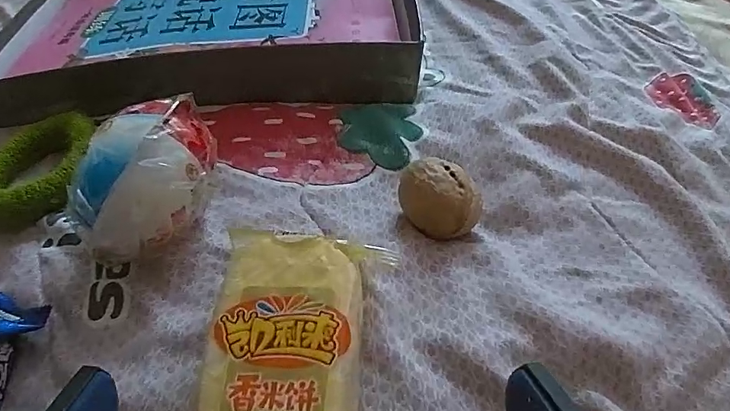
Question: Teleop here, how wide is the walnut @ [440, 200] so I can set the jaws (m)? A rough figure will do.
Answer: That'd be about 0.03 m.

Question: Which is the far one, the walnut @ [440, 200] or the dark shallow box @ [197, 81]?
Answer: The dark shallow box is the more distant one.

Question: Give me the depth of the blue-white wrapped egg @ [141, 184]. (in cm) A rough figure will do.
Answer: Maybe 14 cm.

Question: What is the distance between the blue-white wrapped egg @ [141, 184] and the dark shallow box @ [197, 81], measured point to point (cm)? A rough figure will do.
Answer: That's roughly 11 cm.

